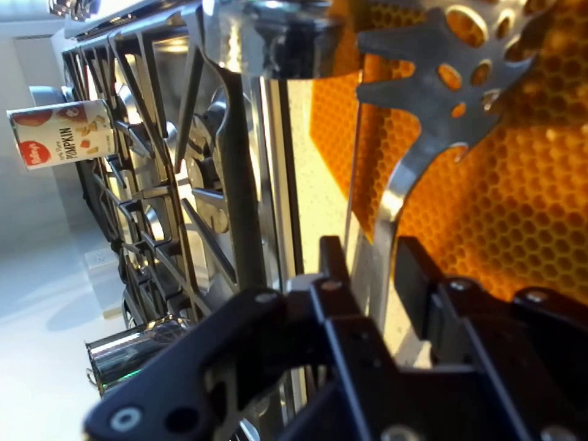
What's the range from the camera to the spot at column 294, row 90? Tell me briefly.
It's 270 millimeters away.
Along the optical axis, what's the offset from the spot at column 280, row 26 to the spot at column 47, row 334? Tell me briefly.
That's about 808 millimeters.
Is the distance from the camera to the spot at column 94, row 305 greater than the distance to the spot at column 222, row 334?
Yes
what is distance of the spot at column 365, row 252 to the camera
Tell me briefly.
Around 239 millimeters.
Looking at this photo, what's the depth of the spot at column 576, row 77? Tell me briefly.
The depth is 129 millimeters.
